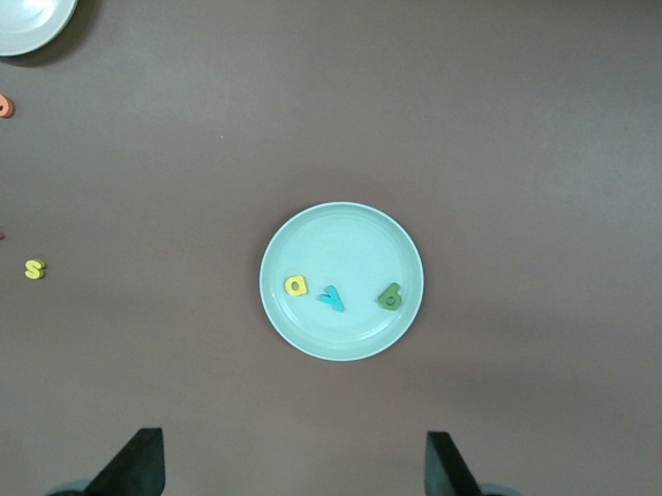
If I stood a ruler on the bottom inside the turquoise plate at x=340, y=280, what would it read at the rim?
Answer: 18 mm
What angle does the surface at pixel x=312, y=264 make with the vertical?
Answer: 88 deg
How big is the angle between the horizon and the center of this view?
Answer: 81 deg
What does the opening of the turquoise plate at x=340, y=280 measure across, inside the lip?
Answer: 187 mm
